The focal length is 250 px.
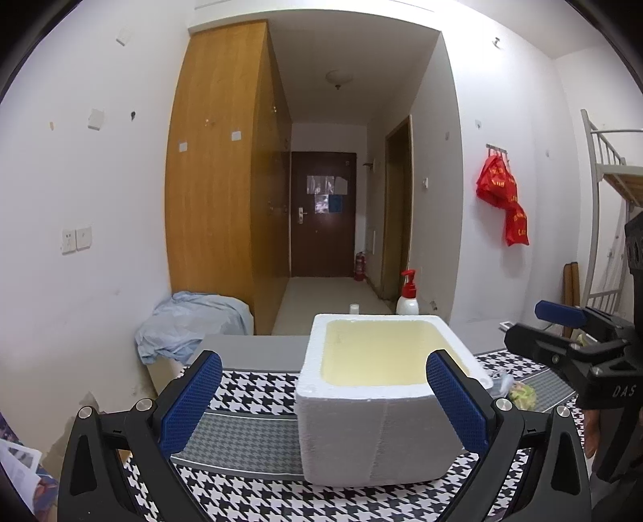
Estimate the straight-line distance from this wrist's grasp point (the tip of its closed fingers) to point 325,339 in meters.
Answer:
0.148

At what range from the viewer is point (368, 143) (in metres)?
3.454

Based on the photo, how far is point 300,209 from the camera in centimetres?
380.7

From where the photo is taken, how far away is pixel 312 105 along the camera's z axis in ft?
9.009

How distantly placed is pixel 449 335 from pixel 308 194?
377.7 cm

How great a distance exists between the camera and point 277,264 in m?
2.545

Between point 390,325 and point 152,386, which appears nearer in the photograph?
point 390,325

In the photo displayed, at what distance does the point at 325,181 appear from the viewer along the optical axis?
3713 millimetres

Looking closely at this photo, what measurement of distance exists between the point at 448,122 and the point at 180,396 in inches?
73.92

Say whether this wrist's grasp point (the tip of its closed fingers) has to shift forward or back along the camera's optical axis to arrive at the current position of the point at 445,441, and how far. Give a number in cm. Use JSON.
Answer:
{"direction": "forward", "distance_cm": 5.7}

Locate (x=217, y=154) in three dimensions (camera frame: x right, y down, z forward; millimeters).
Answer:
(-630, -742, 1243)

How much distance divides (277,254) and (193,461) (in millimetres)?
2471

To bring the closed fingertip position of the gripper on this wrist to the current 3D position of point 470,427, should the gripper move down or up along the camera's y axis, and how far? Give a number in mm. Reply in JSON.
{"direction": "down", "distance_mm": 17}

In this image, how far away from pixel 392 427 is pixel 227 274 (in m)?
1.424

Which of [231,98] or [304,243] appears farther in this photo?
[304,243]

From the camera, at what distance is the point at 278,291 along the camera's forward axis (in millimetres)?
2699

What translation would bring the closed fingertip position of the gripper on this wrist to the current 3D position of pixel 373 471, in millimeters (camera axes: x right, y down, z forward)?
(54, 171, 72)

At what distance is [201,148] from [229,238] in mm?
604

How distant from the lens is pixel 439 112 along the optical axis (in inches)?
53.61

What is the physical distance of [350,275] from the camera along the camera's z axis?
411.7 cm

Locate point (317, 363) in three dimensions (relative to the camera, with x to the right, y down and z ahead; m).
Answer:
(-0.006, 0.080, 0.227)

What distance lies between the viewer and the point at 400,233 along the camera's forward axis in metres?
2.799

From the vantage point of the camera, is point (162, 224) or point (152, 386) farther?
point (162, 224)

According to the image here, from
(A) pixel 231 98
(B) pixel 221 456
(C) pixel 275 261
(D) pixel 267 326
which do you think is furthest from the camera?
(C) pixel 275 261

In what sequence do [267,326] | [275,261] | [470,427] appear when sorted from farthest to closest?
1. [275,261]
2. [267,326]
3. [470,427]

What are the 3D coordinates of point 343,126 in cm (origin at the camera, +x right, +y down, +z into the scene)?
(32.5, -250.9, 349.1)

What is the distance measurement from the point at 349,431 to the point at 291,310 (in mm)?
2569
